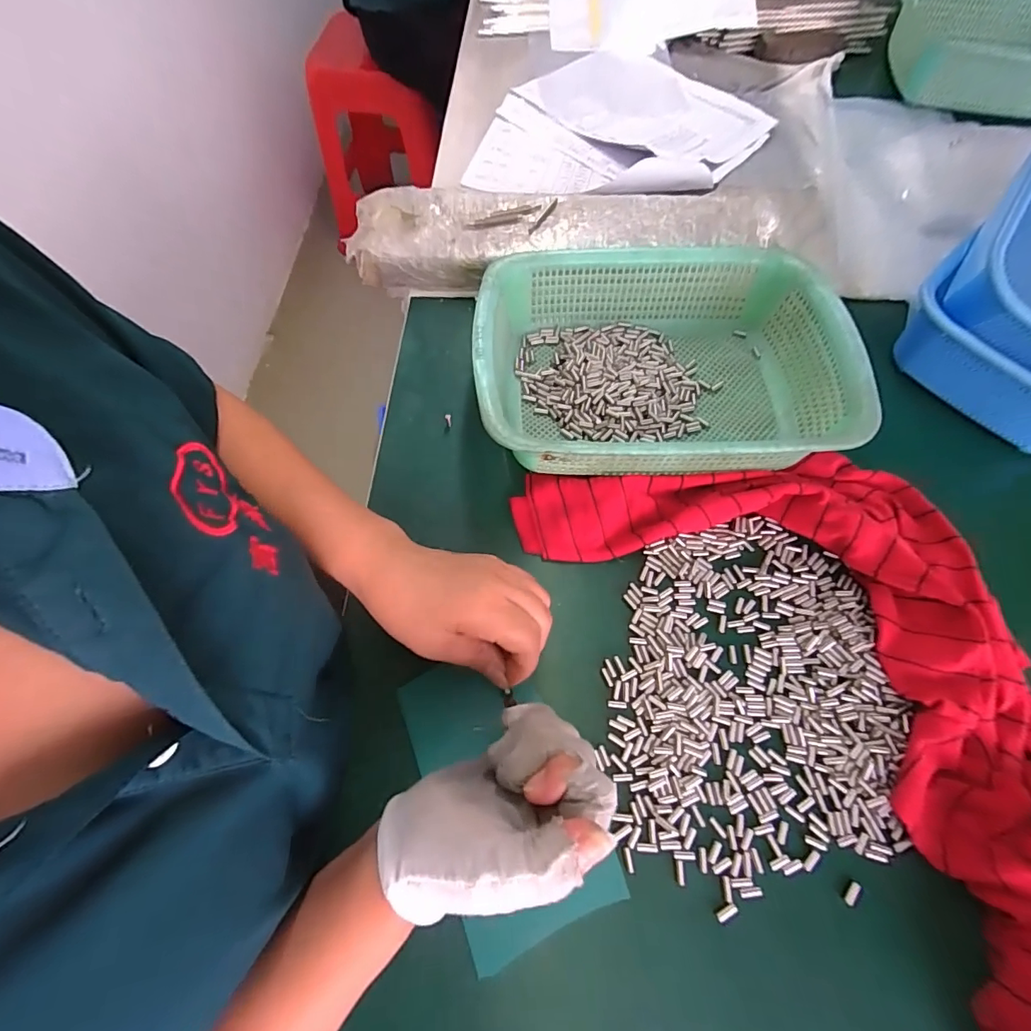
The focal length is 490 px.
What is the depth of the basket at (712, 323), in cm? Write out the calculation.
Endpoints: (473, 364), (872, 364)
Real size ≈ 34.4 cm
Apparent size = 872 − 473 = 399 px
Distance from the camera = focal length × real size / apparent size = 490 × 34.4 / 399 = 42.2 cm
